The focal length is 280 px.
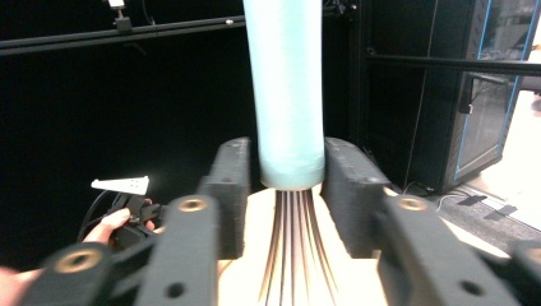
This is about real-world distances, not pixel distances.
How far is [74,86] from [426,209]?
1.199m

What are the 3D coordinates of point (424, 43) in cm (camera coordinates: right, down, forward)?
(65.5, -46.2, 116.7)

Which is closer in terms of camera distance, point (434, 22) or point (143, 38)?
point (143, 38)

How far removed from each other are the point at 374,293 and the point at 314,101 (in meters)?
0.371

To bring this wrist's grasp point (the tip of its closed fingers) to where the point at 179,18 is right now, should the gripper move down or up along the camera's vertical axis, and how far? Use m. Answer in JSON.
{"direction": "up", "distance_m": 0.501}

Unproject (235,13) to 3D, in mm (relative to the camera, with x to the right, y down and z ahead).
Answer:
(-135, -548, 1085)

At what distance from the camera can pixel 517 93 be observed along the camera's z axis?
1.579m

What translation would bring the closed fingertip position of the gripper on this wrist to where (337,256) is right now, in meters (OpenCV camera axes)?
(0.098, 0.158, 0.326)

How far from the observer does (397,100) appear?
1369mm

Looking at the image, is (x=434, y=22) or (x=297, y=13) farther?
(x=434, y=22)

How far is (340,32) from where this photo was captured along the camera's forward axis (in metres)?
1.313

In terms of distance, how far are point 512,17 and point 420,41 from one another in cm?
53.8

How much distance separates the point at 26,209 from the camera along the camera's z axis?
1022mm

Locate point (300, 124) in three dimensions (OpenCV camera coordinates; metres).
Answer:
(0.010, -0.009, 0.090)

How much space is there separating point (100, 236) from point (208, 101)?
0.896 m

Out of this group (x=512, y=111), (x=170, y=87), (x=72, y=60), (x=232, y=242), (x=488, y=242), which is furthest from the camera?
(x=512, y=111)

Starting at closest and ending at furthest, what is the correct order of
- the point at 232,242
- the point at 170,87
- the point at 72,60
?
the point at 232,242
the point at 72,60
the point at 170,87

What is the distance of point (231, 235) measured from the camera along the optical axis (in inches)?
3.06

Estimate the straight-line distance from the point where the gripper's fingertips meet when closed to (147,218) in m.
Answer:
0.422

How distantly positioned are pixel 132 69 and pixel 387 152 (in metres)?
1.321

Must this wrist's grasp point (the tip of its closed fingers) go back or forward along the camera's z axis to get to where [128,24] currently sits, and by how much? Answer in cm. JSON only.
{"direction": "forward", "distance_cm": 79.6}

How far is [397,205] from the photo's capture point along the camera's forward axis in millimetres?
70

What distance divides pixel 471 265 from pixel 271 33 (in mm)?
76

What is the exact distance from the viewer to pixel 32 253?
3.555 feet

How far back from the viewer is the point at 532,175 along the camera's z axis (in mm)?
1670

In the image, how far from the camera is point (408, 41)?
121.3 cm

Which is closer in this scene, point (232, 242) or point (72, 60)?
point (232, 242)
